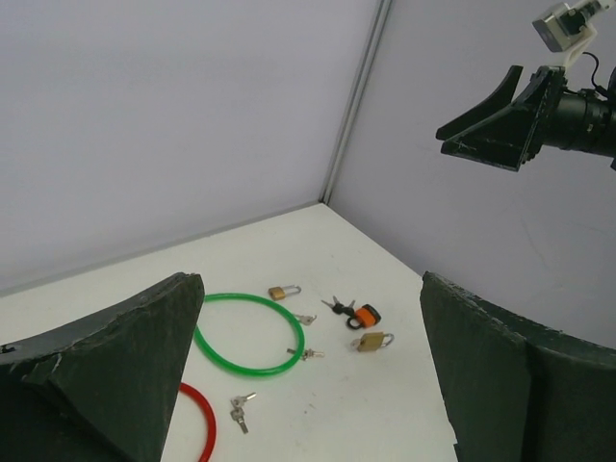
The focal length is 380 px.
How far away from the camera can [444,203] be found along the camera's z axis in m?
0.94

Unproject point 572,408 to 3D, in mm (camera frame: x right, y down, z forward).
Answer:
(43, 29, 61)

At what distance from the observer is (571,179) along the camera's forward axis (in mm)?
735

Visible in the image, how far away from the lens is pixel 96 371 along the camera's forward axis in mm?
79

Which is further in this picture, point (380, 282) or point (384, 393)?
point (380, 282)

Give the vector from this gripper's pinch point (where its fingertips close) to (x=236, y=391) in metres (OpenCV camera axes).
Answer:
(-0.117, 0.236, 0.460)

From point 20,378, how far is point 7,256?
0.75 m

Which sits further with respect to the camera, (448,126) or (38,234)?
(38,234)

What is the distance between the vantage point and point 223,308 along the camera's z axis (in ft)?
2.43

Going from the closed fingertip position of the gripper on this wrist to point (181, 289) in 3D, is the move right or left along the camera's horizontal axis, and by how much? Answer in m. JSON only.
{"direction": "left", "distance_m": 0.043}

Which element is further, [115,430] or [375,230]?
[375,230]

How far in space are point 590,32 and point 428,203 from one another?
0.61 meters

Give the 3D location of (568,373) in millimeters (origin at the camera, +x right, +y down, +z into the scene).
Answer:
(43, 23, 62)

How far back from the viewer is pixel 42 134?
1.891 ft

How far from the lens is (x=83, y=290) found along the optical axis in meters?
0.70

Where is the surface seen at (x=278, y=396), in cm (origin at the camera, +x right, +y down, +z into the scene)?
(-4.9, 26.6, 62.1)

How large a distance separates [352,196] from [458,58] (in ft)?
1.51

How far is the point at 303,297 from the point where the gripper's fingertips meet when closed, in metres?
0.68

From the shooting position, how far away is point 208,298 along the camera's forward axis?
0.74m

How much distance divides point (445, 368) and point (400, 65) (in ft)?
3.08

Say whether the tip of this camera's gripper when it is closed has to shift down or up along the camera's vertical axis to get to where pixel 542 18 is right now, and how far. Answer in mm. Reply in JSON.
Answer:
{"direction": "up", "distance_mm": 238}

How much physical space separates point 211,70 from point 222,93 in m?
0.05

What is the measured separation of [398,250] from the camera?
41.80 inches

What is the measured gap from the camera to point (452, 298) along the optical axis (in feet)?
0.37

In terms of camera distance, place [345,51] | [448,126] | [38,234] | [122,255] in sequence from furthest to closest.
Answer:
1. [345,51]
2. [122,255]
3. [38,234]
4. [448,126]

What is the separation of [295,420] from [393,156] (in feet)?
2.27

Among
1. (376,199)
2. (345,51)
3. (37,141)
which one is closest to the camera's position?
(37,141)
